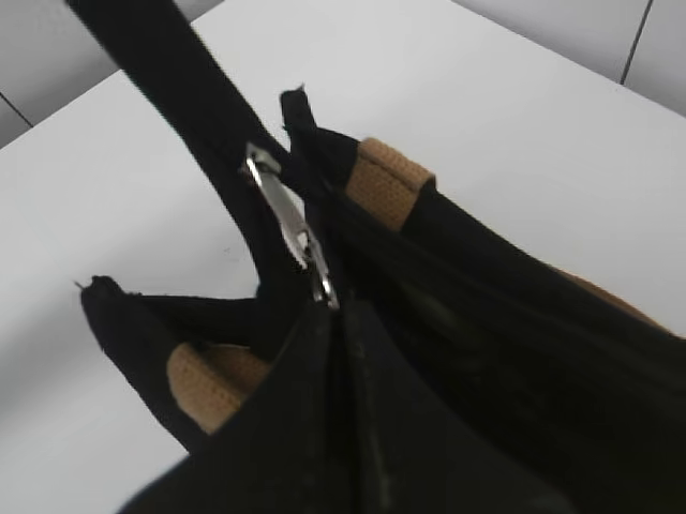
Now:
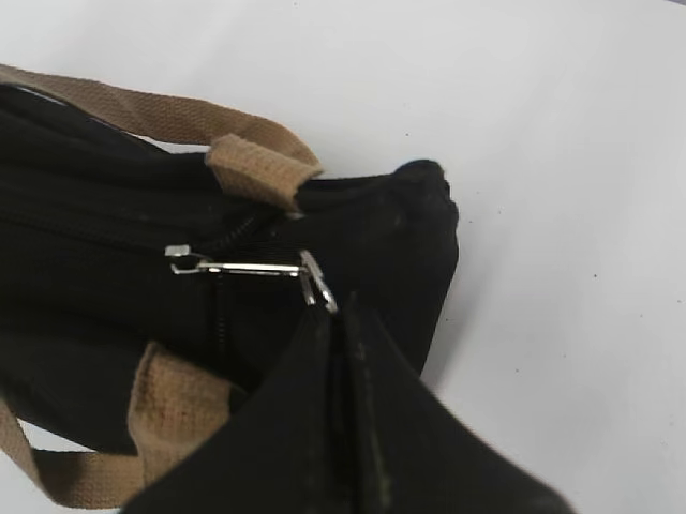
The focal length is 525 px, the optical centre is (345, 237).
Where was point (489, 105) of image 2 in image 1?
out of view
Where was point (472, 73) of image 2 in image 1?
out of view
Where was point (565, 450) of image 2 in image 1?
out of view
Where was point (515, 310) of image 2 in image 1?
out of view
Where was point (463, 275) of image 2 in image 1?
out of view
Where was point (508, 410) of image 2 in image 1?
out of view
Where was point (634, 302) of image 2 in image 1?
out of view
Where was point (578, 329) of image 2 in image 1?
out of view
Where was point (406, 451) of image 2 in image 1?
on the gripper
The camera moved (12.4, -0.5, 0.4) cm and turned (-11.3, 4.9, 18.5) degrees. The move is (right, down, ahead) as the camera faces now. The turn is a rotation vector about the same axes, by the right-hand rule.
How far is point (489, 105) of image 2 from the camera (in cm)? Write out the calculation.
Match in image 1: out of view, so can't triangulate
Depth by eye ≈ 30.9 cm
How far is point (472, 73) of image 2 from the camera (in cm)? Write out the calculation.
Match in image 1: out of view, so can't triangulate
Depth by eye ≈ 31.6 cm
